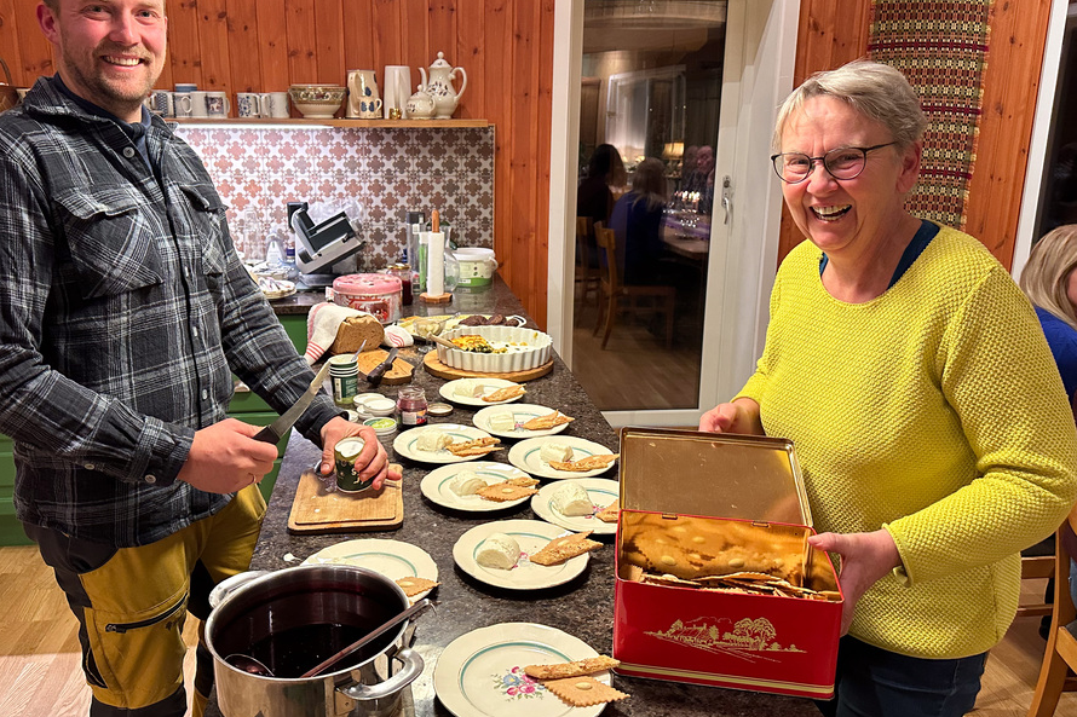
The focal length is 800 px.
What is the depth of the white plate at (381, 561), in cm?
127.2
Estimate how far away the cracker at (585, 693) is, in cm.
96.2
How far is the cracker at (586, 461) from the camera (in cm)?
160.2
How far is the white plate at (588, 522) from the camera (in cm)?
144.4
